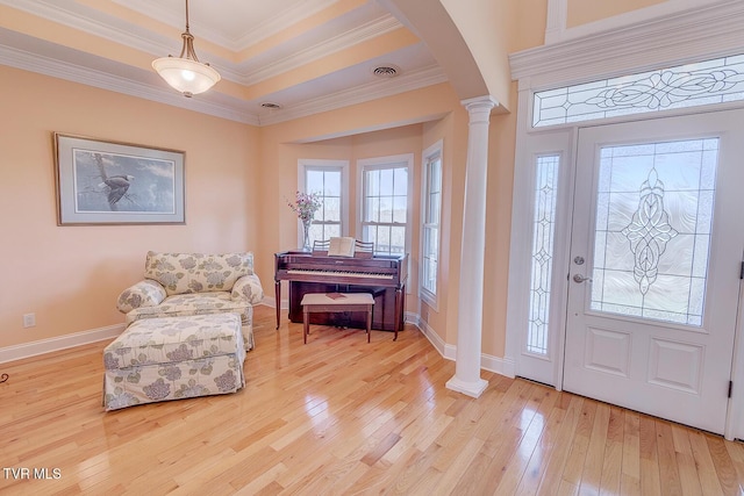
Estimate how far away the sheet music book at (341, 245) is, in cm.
384.4
